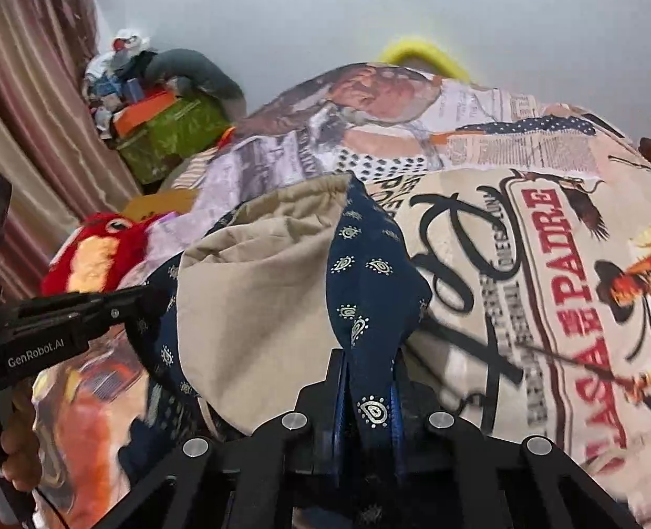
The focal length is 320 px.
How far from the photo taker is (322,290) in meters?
0.160

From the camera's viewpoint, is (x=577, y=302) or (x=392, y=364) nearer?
(x=392, y=364)

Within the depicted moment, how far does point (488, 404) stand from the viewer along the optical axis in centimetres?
16.3

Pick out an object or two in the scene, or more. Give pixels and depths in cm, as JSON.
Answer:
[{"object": "newspaper-print bedspread", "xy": [544, 245], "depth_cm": 21.8}]

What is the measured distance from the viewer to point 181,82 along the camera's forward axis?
3.975 ft

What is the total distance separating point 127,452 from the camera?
0.232 metres

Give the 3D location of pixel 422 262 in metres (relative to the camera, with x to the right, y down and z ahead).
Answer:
(0.073, -0.002, 0.238)

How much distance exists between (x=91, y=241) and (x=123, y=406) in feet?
1.235

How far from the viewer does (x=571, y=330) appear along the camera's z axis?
0.175 metres

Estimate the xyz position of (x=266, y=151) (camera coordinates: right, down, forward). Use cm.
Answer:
(-9.7, -17.9, 49.0)

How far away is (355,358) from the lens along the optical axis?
0.332ft

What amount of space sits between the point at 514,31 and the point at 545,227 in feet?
3.424

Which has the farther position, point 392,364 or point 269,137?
point 269,137

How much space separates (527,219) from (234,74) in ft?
5.084

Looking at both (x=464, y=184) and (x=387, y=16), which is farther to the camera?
(x=387, y=16)

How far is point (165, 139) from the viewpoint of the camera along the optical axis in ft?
4.133

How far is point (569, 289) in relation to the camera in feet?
0.633

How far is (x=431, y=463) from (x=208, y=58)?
1.737 meters
